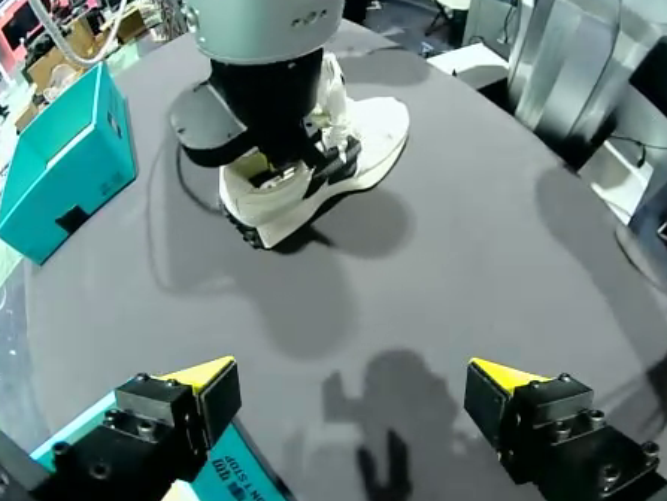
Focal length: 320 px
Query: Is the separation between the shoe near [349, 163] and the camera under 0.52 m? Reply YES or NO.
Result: YES
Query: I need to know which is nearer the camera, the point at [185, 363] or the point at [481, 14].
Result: The point at [185, 363]
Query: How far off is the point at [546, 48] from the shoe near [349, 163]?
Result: Roughly 0.615 m
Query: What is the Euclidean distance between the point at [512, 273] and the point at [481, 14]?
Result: Roughly 1.194 m
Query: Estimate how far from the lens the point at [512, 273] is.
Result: Roughly 0.345 m
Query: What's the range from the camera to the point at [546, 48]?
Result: Roughly 0.502 m
